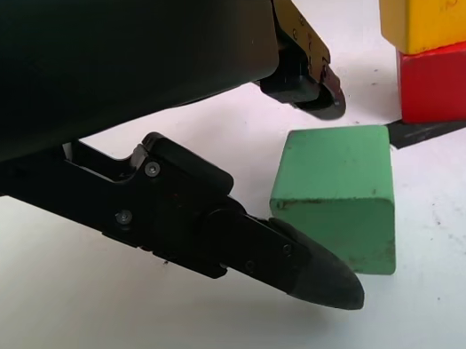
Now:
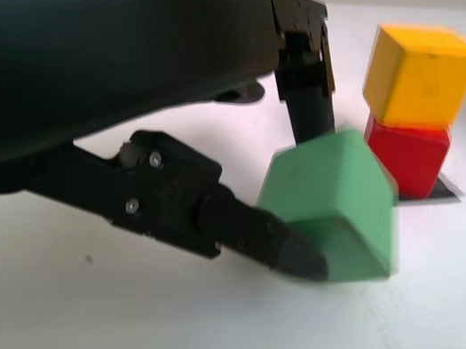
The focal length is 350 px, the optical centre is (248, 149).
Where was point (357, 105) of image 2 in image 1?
[382, 49]
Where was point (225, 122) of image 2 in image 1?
[256, 104]
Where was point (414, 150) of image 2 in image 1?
[451, 68]
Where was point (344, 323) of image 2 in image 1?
[422, 255]
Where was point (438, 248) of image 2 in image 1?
out of view
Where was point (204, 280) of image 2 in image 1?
hidden
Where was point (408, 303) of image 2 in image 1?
out of view
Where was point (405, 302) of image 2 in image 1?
out of view
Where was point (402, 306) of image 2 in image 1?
out of view
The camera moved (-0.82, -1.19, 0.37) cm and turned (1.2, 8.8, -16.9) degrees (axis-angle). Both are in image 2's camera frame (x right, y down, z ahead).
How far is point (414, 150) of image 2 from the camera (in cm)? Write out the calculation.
Match in image 1: (451, 68)
Lens distortion: small
With the camera's turn undone = (451, 68) rotated by (-1.2, -8.8, 16.9) degrees = (397, 131)
Parallax in y = 131 - 150 = -19 px
Pixels from centre = 131 - 149 = -18 px
Depth = (focal length · move down - pixels from centre · move ahead) / parallax = (350 · (-1.19) - (-18) · 0.37) / (-19) = (-416.5 - (-6.66)) / (-19) = -409.84 / (-19) = 21.6 cm
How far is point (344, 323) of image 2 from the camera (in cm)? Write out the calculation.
Match in image 1: (422, 255)
Lens distortion: small
With the camera's turn undone = (422, 255) rotated by (-1.2, -8.8, 16.9) degrees = (324, 293)
Parallax in y = 293 - 323 = -30 px
Pixels from centre = 293 - 149 = 144 px
Depth = (focal length · move down - pixels from centre · move ahead) / parallax = (350 · (-1.19) - 144 · 0.37) / (-30) = (-416.5 - 53.28) / (-30) = -469.78 / (-30) = 15.7 cm
